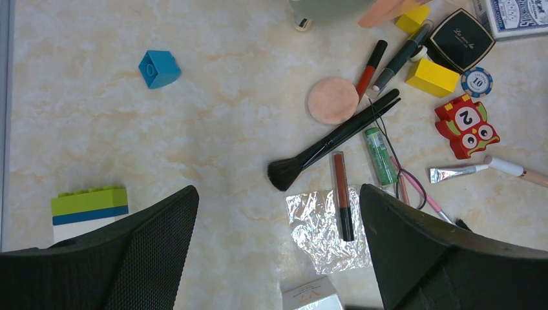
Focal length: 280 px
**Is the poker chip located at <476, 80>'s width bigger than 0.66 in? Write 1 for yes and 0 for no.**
1

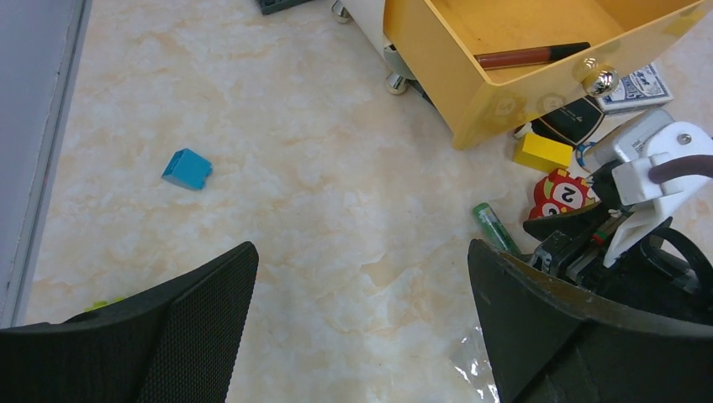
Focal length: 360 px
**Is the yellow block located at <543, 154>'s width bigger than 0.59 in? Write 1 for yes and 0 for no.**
1

